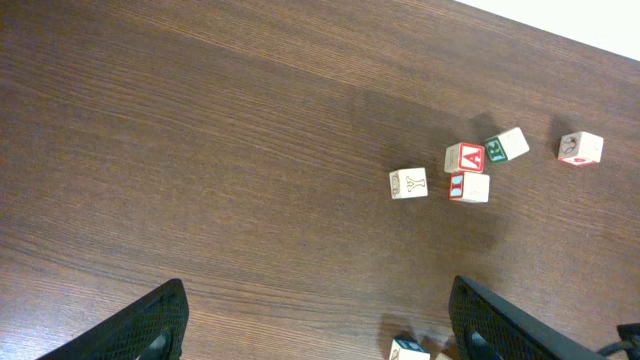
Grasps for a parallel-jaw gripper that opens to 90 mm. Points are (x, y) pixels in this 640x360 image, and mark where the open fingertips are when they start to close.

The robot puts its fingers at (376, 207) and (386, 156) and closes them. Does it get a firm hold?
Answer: No

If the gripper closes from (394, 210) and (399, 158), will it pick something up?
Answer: Yes

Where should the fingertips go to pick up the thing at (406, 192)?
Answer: [[379, 156], [427, 212]]

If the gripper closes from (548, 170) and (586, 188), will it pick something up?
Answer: No

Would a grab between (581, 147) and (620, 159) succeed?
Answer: No

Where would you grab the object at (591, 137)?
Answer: [[559, 175], [586, 127]]

